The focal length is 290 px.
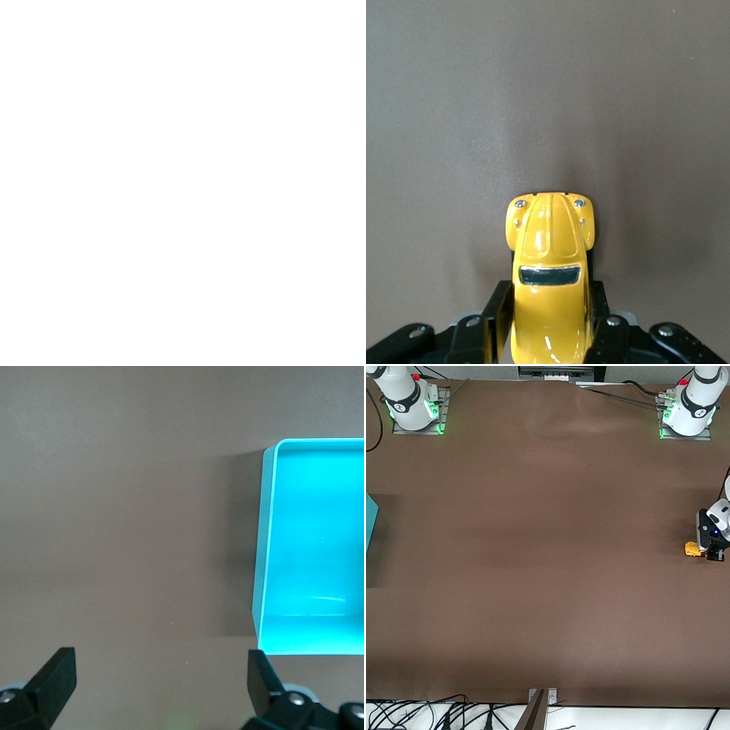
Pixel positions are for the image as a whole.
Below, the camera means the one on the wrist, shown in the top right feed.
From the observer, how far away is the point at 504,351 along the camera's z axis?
0.572ft

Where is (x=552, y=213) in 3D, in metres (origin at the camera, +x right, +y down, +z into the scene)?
(0.002, 0.016, 0.145)

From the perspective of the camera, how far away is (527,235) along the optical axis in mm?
144

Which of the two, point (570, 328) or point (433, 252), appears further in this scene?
point (433, 252)

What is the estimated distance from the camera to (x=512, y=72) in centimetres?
16.6

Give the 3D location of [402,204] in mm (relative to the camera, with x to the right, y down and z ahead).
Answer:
(-83, 13, 173)

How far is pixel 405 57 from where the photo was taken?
0.556 ft

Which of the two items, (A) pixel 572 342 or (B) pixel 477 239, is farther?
(B) pixel 477 239

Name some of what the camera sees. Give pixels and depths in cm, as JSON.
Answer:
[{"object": "yellow beetle car", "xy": [549, 266], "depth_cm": 13.8}]

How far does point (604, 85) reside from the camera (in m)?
0.16

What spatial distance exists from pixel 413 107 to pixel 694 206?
0.554 feet

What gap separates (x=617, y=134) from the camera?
0.16 metres

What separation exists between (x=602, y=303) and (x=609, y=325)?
0.068ft

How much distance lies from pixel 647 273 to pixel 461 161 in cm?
12.5

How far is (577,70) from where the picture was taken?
0.536ft

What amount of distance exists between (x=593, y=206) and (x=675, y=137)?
61 mm

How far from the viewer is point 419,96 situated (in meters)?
0.17
